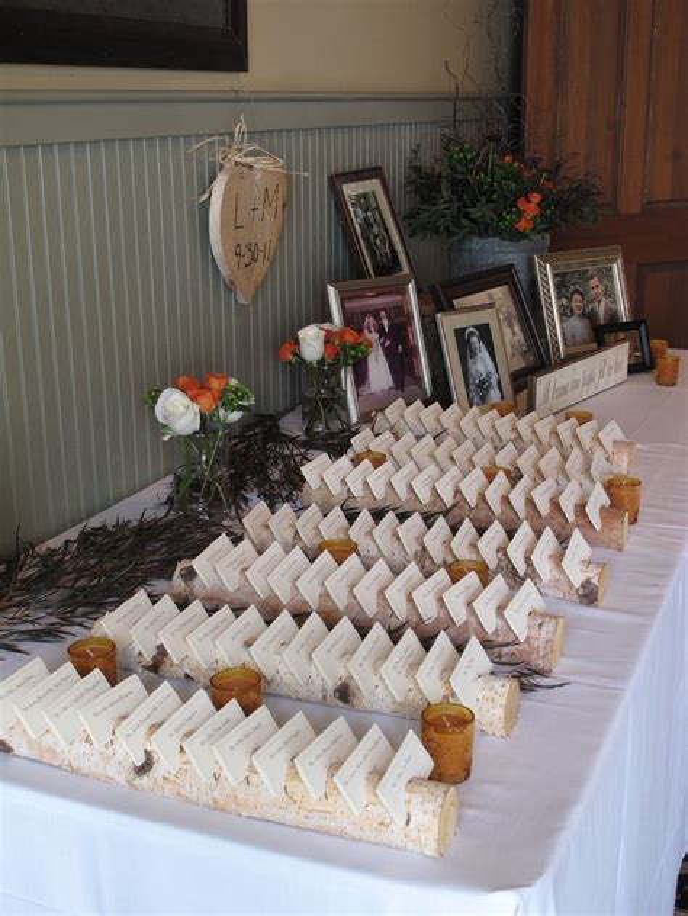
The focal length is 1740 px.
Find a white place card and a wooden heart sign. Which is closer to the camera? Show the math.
White place card: pixel (402, 775), depth ≈ 176.0 cm
Wooden heart sign: pixel (246, 224), depth ≈ 267.3 cm
Depths: 176.0 < 267.3
Closer: white place card
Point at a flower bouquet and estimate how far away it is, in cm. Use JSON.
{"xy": [199, 433], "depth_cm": 242.3}
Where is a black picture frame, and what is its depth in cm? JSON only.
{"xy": [518, 305], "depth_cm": 323.8}
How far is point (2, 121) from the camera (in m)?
2.192
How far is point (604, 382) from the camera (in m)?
3.147
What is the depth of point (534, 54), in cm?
384.9
